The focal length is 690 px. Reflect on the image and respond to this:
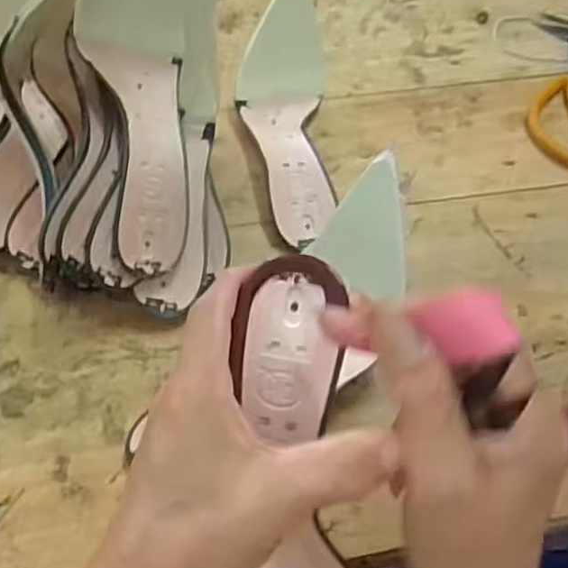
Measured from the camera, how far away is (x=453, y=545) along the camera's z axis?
0.816ft

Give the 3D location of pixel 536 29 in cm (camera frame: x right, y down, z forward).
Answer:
(23.4, -23.5, 63.8)

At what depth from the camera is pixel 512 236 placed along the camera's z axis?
517mm

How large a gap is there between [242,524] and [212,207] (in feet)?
0.910

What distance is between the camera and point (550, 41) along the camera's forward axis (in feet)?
2.061

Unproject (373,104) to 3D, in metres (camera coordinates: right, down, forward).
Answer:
(0.076, -0.152, 0.579)

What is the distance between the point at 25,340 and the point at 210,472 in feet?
0.822

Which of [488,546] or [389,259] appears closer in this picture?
[488,546]

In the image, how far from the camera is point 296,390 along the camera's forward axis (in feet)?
0.957

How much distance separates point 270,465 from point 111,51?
11.93 inches

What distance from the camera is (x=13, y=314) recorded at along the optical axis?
1.494 ft

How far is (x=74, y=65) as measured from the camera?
1.422ft

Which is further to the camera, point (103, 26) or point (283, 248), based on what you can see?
point (283, 248)

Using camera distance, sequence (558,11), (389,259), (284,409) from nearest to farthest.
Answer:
(284,409) < (389,259) < (558,11)

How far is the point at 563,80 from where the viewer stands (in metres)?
0.602

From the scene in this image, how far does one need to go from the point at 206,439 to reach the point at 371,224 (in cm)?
19.9

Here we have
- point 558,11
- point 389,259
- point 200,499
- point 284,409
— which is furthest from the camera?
point 558,11

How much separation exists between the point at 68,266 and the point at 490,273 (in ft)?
0.949

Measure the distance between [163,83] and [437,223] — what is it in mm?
224

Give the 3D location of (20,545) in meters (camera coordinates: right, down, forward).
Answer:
(-0.148, 0.147, 0.384)

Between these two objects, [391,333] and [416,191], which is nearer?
[391,333]

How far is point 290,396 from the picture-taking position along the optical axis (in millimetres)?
292

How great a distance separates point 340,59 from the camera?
0.601 metres
